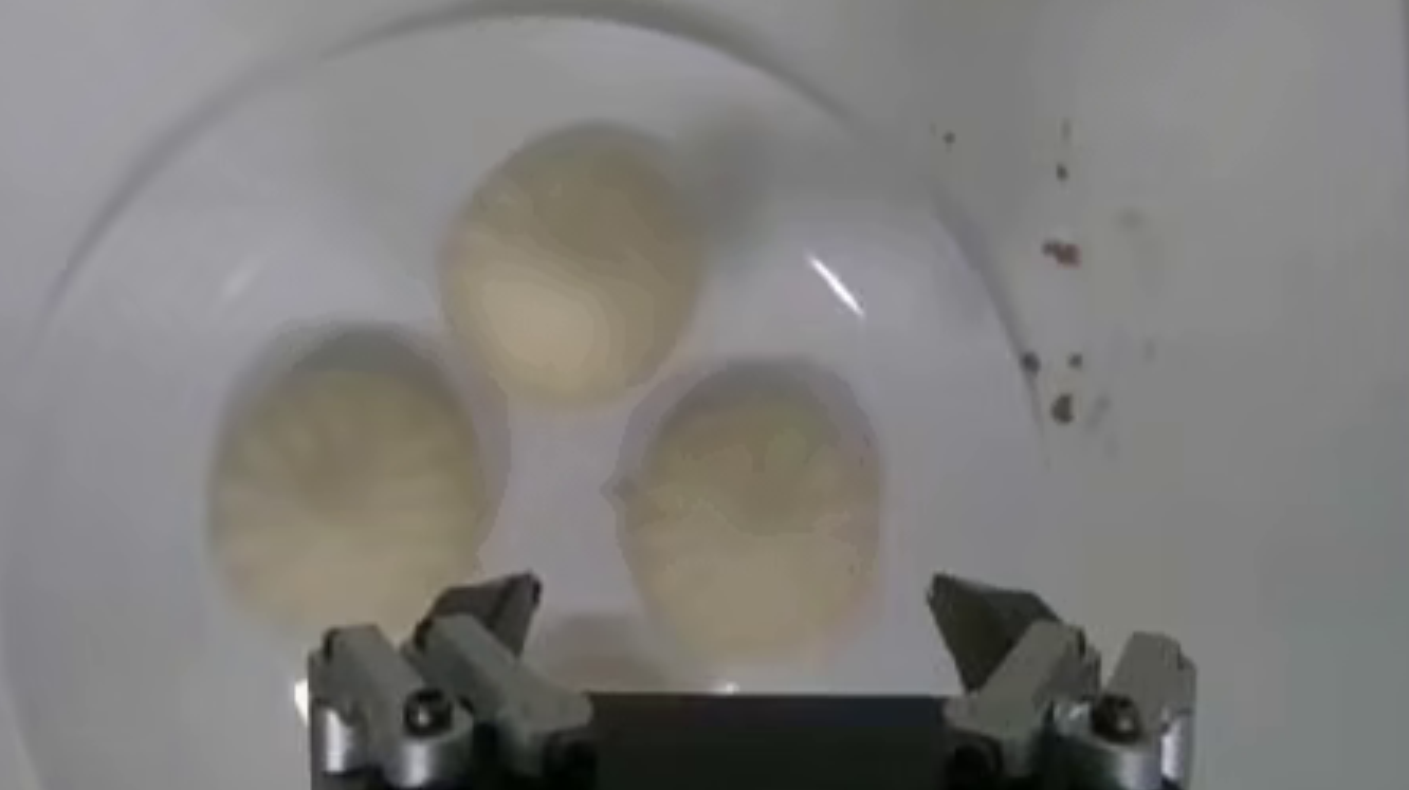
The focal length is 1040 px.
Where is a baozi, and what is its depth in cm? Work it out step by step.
Position in the image: (575, 264)
Opposite edges: (481, 353), (674, 179)
Size in pixels = √((674 − 481)² + (353 − 179)²) = 260 px
Physical size ≈ 8.4 cm
Distance = focal length × physical size / size in pixels = 1040 × 8.4 / 260 = 33.6 cm
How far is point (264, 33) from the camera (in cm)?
33.1
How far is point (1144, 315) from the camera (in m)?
0.365
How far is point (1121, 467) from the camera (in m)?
0.359
